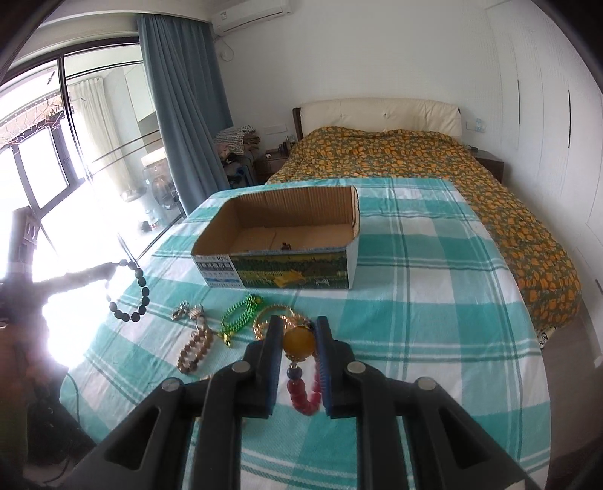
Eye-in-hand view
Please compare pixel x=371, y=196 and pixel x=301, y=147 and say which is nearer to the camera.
pixel x=371, y=196
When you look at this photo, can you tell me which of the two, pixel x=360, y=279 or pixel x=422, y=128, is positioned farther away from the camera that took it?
pixel x=422, y=128
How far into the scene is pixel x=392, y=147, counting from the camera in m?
1.73 meters
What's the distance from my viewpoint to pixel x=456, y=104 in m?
1.55 meters
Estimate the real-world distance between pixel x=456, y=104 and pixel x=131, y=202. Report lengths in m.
4.05 meters
